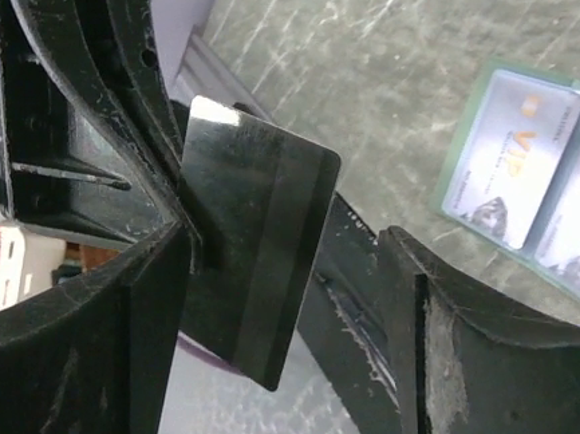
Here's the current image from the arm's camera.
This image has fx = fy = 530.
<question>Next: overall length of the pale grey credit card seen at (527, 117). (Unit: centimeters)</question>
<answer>About 9.1 cm, I think.</answer>
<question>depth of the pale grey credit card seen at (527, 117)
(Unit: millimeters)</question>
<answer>289 mm, roughly.</answer>
